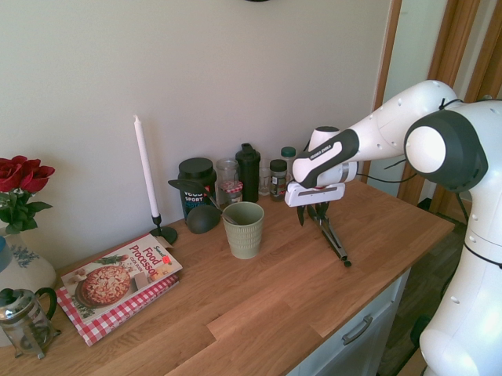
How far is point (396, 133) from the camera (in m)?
0.561
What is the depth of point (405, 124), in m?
0.539
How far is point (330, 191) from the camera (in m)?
0.995
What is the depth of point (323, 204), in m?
1.036
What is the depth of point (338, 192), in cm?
100.7
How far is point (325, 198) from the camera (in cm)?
100.4
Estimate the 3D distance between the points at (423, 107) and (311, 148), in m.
0.405
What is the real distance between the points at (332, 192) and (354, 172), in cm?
18.7
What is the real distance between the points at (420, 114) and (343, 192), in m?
0.516
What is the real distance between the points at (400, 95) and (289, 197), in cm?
47.8
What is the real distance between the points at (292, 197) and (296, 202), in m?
0.024
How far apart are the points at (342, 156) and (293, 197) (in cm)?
32.1
